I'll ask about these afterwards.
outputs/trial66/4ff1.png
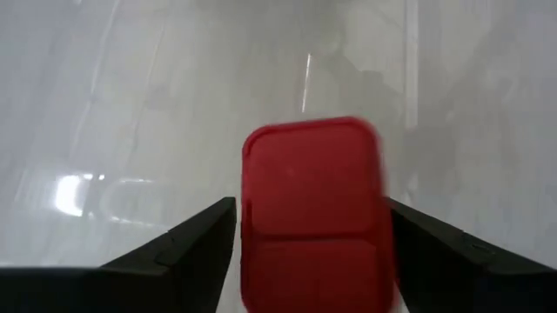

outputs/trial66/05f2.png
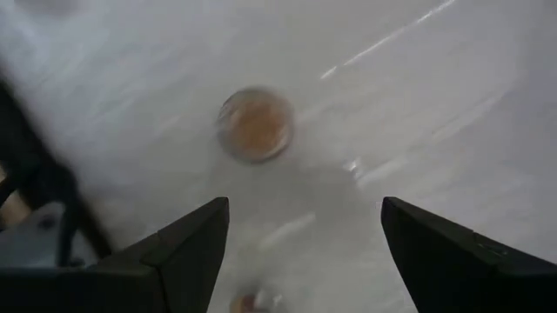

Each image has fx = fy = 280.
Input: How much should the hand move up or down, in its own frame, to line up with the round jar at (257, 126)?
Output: up by 1.3cm
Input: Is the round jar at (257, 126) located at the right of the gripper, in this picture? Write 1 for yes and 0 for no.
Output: 0
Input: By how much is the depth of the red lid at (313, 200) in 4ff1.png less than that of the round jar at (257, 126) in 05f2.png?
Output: 10.1cm
